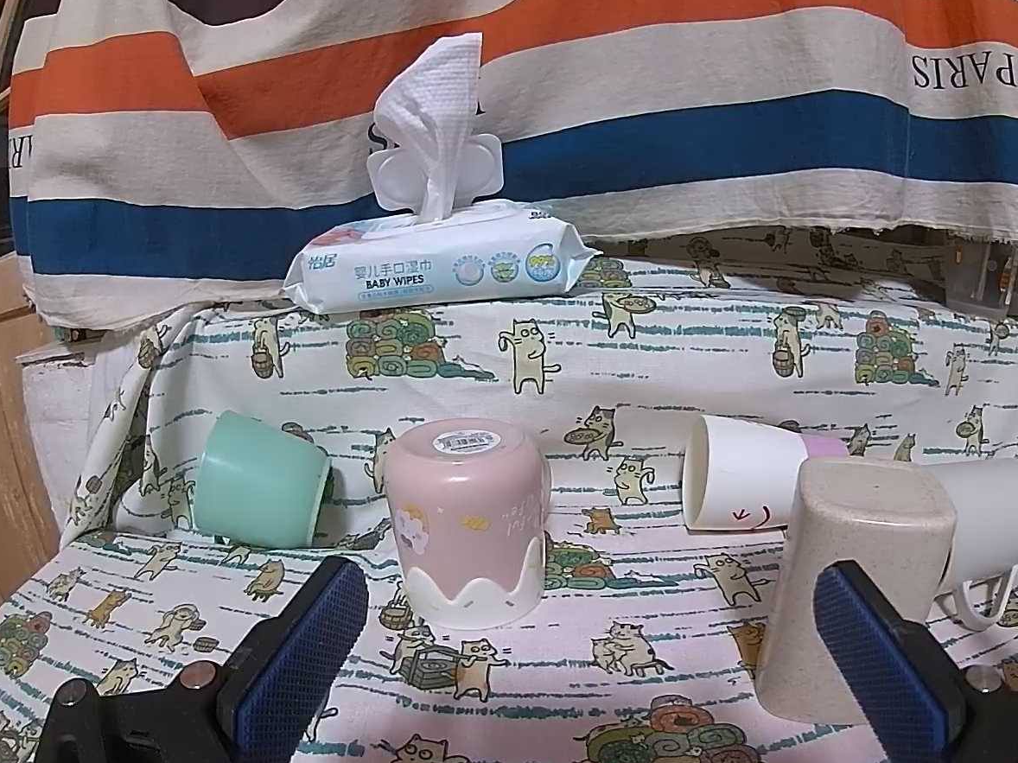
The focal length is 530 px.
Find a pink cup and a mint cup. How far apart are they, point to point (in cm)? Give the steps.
Pink cup: pixel (467, 487), depth ≈ 23.5 cm
Mint cup: pixel (260, 480), depth ≈ 30.2 cm
Offset across the image ≈ 16.1 cm
Depth offset = 30.2 - 23.5 = 6.7 cm
Distance = sqrt(offset across the image^2 + depth offset^2) = sqrt(16.1^2 + 6.7^2) = 17.4 cm
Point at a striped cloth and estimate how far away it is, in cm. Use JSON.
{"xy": [726, 27], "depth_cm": 34.0}
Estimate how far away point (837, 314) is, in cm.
39.1
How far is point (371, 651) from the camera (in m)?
0.228
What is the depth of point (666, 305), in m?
0.376
